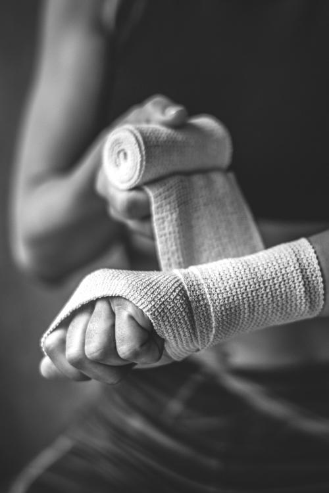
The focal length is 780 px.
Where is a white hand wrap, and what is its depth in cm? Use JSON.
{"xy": [214, 296], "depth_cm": 57.5}
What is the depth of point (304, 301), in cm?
59.7
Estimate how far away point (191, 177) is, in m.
0.697
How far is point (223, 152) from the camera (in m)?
0.715
